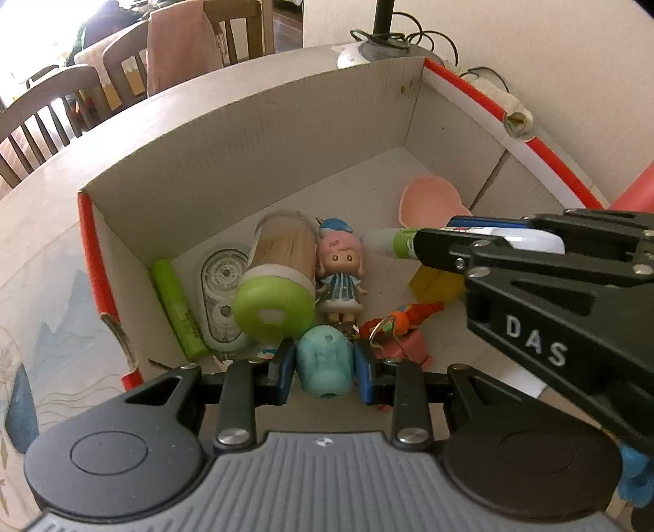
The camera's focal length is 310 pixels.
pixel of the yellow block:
(x=435, y=285)
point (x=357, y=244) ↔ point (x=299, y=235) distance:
4.2 cm
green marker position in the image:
(x=176, y=307)
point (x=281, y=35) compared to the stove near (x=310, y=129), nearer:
no stove in view
